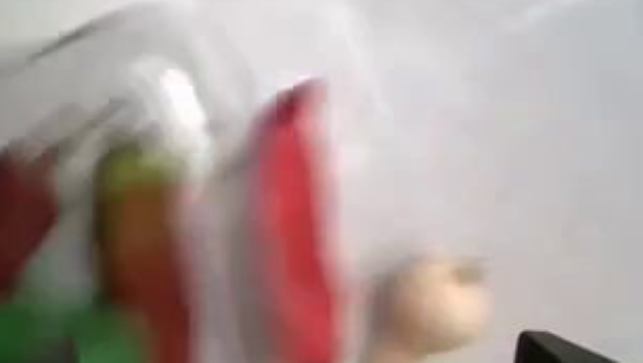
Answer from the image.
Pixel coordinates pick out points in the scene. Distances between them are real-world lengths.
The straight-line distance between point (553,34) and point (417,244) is 13.7 cm.
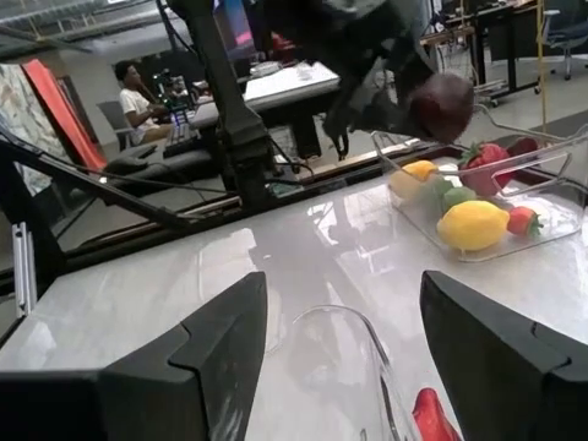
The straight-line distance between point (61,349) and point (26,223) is 23.1 cm.
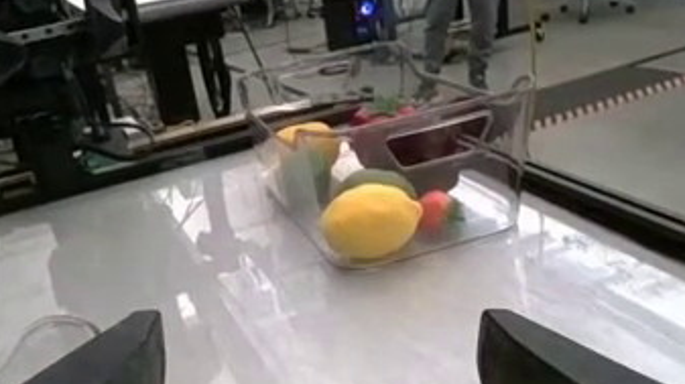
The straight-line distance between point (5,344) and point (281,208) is 25.7 cm.
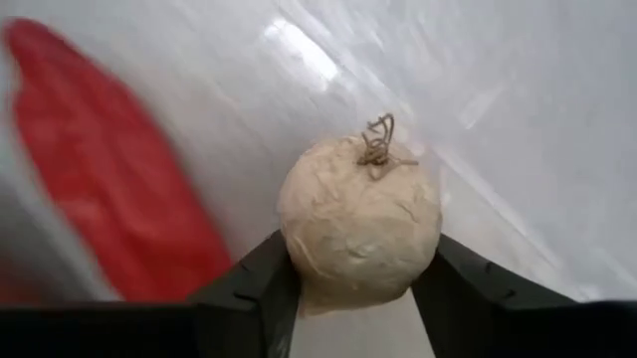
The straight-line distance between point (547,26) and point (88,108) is 17.6 cm.
